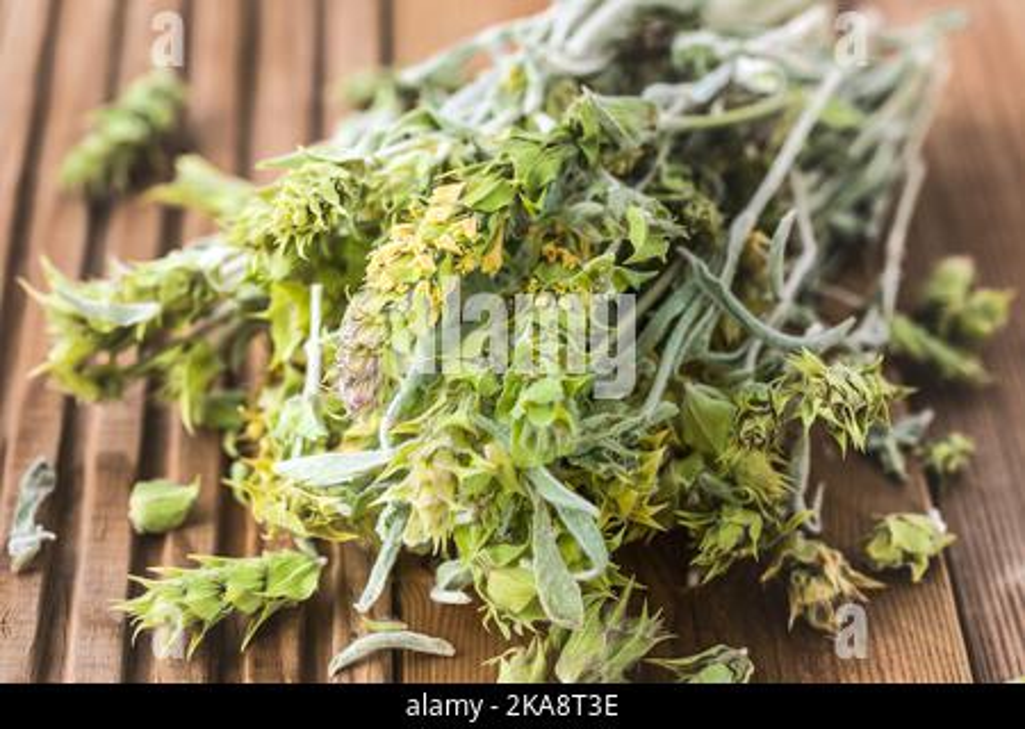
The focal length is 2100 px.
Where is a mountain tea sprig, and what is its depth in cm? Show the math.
Location: (219, 595)
Endpoints: (130, 618), (322, 566)
Size in pixels = √((322 - 130)² + (618 - 566)²) = 199 px
True size ≈ 4.5 cm
Depth = focal length · true size / size in pixels = 2100 · 4.5 / 199 = 47.5 cm
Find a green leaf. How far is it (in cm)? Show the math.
Location: (554, 575)
Endpoints: (536, 504), (570, 627)
Size in pixels = √((570 - 536)² + (627 - 504)²) = 128 px
True size ≈ 2.7 cm
Depth = focal length · true size / size in pixels = 2100 · 2.7 / 128 = 44.3 cm
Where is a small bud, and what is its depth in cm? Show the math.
Location: (907, 543)
Endpoints: (866, 552), (953, 536)
Size in pixels = √((953 - 866)² + (552 - 536)²) = 88 px
True size ≈ 2.1 cm
Depth = focal length · true size / size in pixels = 2100 · 2.1 / 88 = 50.1 cm
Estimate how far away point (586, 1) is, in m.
0.555
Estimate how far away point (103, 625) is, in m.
0.492
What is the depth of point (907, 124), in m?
0.610
